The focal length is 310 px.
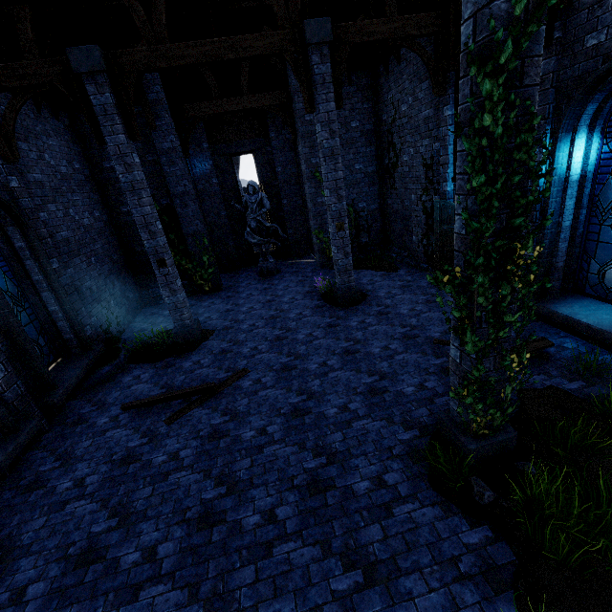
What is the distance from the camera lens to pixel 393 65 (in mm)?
10383

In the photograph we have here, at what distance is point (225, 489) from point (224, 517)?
1.38 feet

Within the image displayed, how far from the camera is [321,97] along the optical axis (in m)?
7.46

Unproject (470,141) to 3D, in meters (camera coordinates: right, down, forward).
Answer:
(1.47, -1.47, 2.72)

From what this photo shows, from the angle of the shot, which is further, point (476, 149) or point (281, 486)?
point (281, 486)

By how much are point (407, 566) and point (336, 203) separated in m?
7.64

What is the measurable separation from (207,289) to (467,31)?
1193cm

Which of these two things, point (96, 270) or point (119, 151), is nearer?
point (119, 151)

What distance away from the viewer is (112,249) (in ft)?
36.9

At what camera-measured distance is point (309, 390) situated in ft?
20.1

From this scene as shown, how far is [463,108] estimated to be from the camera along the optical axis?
279 centimetres

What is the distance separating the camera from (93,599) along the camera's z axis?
3.42m

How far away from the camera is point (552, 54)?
5441 millimetres

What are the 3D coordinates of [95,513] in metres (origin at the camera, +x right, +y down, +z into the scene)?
(-3.03, 2.98, 4.40)

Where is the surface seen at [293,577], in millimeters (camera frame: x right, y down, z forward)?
(-139, 2924, 3301)

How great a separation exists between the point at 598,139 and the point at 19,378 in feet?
38.4

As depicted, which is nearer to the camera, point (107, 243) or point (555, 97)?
point (555, 97)

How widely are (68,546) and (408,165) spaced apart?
1261cm

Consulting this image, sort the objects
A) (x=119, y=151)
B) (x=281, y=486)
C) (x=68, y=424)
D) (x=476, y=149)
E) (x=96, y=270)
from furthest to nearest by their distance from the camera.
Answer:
1. (x=96, y=270)
2. (x=119, y=151)
3. (x=68, y=424)
4. (x=281, y=486)
5. (x=476, y=149)

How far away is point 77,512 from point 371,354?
5728 millimetres

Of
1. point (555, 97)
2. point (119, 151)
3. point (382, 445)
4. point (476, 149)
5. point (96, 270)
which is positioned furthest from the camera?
point (96, 270)

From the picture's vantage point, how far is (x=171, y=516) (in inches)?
164

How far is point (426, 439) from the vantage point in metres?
4.61
